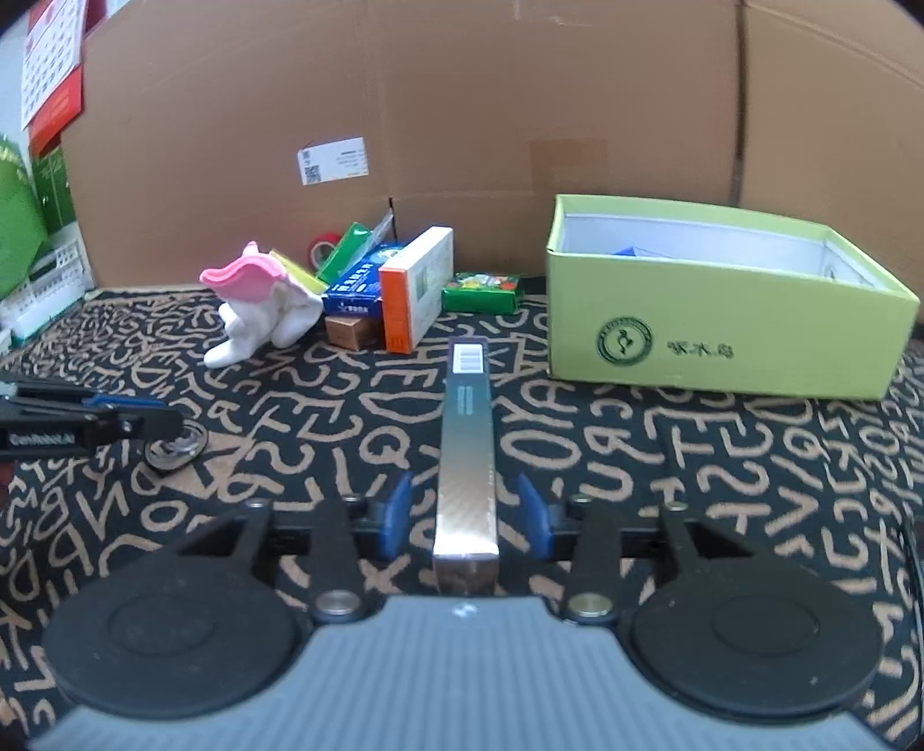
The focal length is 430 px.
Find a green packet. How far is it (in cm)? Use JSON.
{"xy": [483, 292], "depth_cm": 35.9}
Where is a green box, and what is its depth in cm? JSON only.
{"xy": [722, 341], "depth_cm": 22.7}
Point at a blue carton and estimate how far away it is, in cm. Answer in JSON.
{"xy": [356, 286], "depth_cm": 32.6}
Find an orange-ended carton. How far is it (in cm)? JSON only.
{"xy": [413, 289], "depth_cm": 30.7}
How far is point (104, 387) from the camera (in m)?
0.320
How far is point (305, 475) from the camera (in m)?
0.226
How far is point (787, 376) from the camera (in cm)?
22.8
